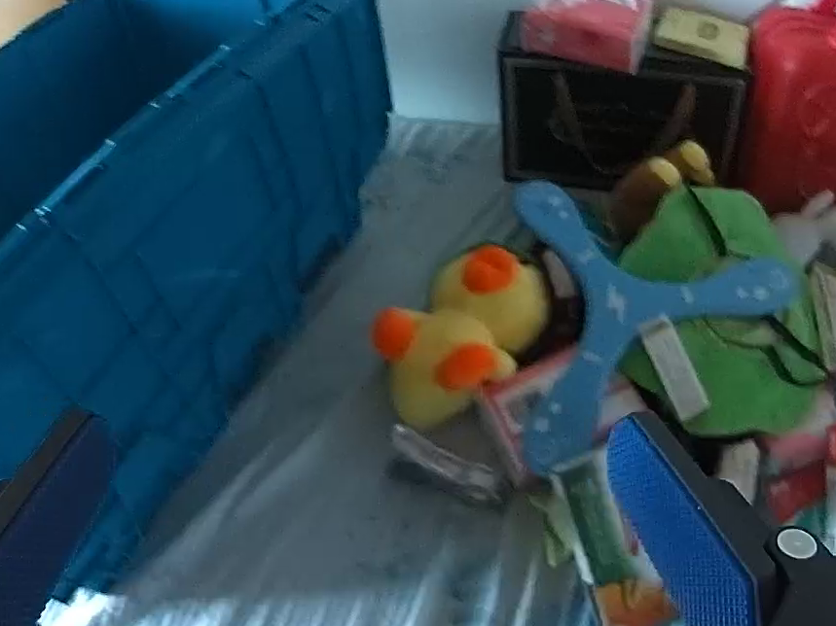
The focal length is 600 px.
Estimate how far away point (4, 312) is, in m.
0.266
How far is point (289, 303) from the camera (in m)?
0.496
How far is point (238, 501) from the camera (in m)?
0.469
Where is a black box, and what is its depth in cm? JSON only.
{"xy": [576, 121], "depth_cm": 61.0}
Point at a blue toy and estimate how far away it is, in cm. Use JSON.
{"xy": [754, 289], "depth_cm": 39.9}
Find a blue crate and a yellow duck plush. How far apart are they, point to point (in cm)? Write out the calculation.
Blue crate: at (155, 166), depth ≈ 34.3 cm
Yellow duck plush: at (441, 355), depth ≈ 45.7 cm
Offset across the image ≈ 22.9 cm
Depth offset = 45.7 − 34.3 = 11.4 cm
Total distance = √(offset across the image² + depth offset²) = √(22.9² + 11.4²) = 25.6 cm
